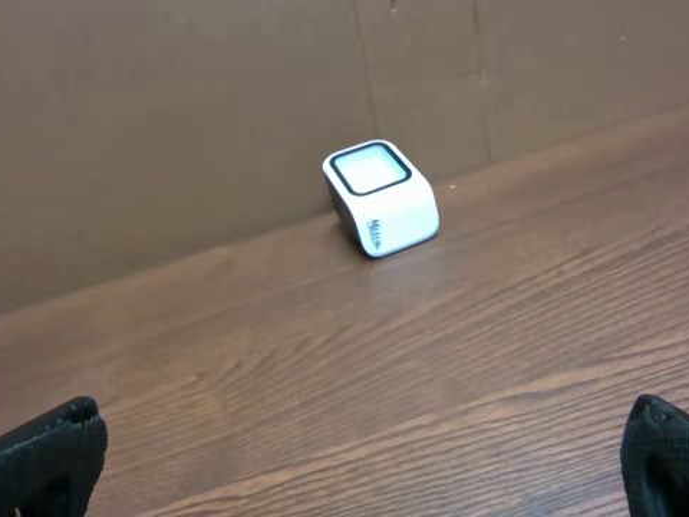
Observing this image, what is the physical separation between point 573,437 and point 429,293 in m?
0.176

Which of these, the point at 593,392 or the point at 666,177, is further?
the point at 666,177

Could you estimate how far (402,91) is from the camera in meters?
0.588

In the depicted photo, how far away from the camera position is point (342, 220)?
0.544m

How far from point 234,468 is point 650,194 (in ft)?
1.538

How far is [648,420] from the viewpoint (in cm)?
8.7

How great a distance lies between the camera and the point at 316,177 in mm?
622

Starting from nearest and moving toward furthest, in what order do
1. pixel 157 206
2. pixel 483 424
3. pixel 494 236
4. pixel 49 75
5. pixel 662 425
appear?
pixel 662 425
pixel 483 424
pixel 494 236
pixel 49 75
pixel 157 206

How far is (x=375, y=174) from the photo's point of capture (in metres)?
0.505

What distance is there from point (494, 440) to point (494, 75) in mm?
482

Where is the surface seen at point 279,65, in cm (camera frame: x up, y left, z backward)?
(22.9, 7.8, -54.9)

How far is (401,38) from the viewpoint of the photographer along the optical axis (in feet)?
1.835

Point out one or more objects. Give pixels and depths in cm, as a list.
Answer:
- brown cardboard wall [158, 115]: 55.6 cm

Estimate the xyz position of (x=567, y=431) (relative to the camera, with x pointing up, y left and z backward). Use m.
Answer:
(-0.101, -0.130, -0.273)

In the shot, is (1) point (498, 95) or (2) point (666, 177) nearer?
(2) point (666, 177)

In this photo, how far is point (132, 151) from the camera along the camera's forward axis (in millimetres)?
572

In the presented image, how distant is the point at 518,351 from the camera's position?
1.105 feet

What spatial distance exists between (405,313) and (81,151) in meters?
0.448
